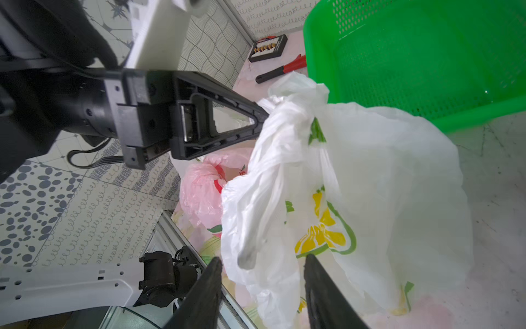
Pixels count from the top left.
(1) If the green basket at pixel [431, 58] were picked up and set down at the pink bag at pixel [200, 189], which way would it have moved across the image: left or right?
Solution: left
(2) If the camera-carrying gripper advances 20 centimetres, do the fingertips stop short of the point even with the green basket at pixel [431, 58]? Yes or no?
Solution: yes
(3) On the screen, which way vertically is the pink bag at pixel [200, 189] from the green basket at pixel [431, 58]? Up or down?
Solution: down
